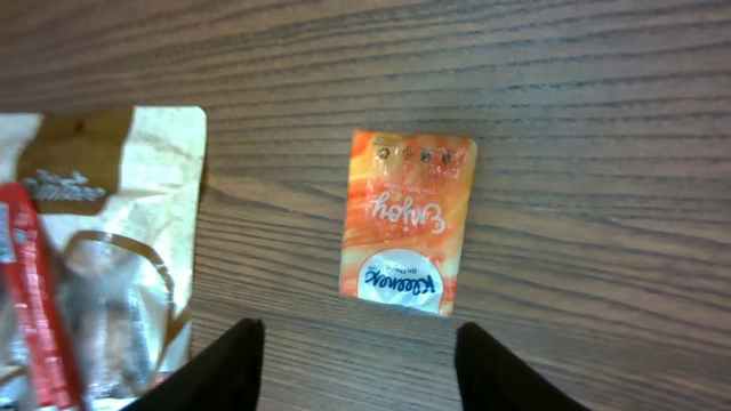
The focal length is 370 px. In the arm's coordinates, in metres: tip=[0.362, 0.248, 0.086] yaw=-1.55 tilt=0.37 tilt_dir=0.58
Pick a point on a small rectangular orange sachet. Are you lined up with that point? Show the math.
Small rectangular orange sachet: at (412, 171)
Where the gripper would land: (400, 252)
Gap right in the image: about 0.007 m
Gap up in the image: about 0.042 m
Image right, in the arm's axes = (cos(yaw), sin(yaw)) = (cos(-1.55), sin(-1.55)) = (0.021, -1.000)
Image up, in the arm's axes = (-sin(yaw), cos(yaw)) = (1.000, 0.021)
Move = gap right * image right + gap up * image up = 0.007 * (0.021, -1.000) + 0.042 * (1.000, 0.021) = (0.042, -0.006) m
New position = tip + move = (0.362, 0.248) + (0.042, -0.006) = (0.404, 0.242) m
Length of the move = sqrt(0.042^2 + (-0.006)^2) = 0.042 m
Lined up (within 0.02 m)? 0.042 >= 0.02, so no
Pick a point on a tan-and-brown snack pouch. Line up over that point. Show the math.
Tan-and-brown snack pouch: at (105, 164)
Where the gripper would land: (400, 252)
Gap right in the image: about -0.161 m
Gap up in the image: about 0.042 m
Image right, in the arm's axes = (cos(yaw), sin(yaw)) = (cos(-1.55), sin(-1.55)) = (0.021, -1.000)
Image up, in the arm's axes = (-sin(yaw), cos(yaw)) = (1.000, 0.021)
Move = gap right * image right + gap up * image up = -0.161 * (0.021, -1.000) + 0.042 * (1.000, 0.021) = (0.039, 0.162) m
New position = tip + move = (0.362, 0.248) + (0.039, 0.162) = (0.401, 0.410) m
Length of the move = sqrt(0.039^2 + 0.162^2) = 0.167 m
Lined up before the move (within 0.02 m)? 0.167 >= 0.02, so no
